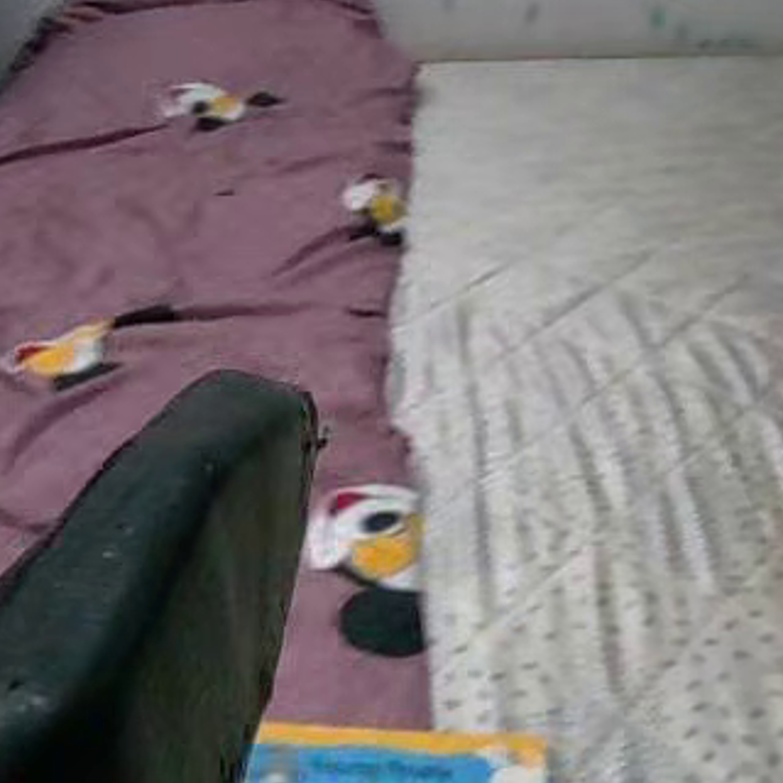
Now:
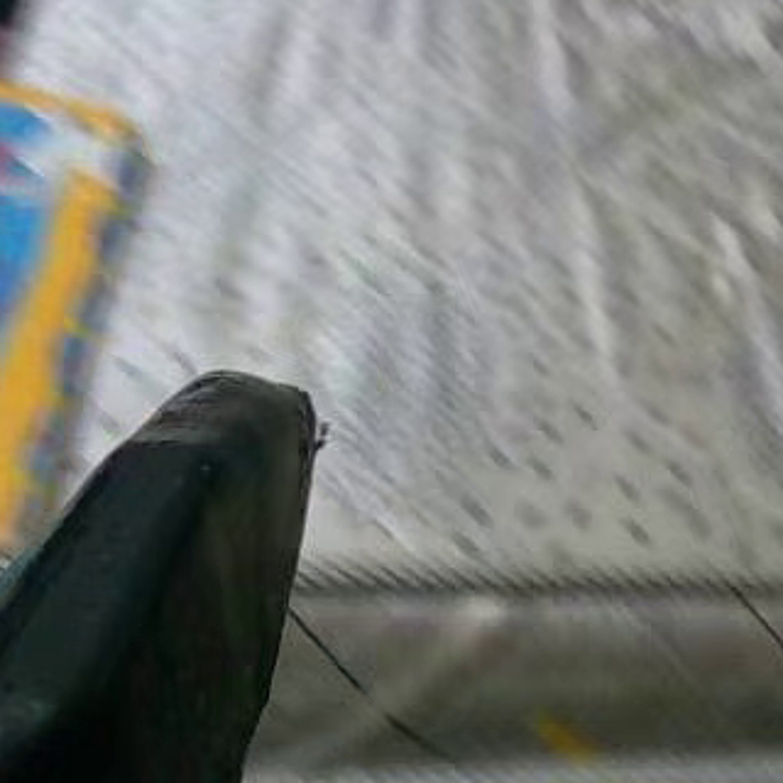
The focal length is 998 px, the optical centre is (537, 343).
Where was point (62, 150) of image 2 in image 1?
out of view
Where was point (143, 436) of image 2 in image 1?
on the gripper
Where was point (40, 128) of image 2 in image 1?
[489, 769]
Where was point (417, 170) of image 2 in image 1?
[753, 718]
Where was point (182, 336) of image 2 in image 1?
out of view
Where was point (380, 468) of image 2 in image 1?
out of view
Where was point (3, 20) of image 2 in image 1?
[420, 646]
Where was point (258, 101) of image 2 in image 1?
[612, 672]
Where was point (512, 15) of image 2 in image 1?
[772, 513]
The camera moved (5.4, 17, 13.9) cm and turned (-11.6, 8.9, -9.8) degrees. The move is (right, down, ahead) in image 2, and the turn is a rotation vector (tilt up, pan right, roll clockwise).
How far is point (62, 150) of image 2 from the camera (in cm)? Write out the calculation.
In image 1: out of view, so can't triangulate
Estimated depth ≈ 35.6 cm
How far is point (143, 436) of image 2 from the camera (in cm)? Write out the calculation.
In image 1: it moves with the camera, so can't triangulate
Estimated depth ≈ 7.7 cm
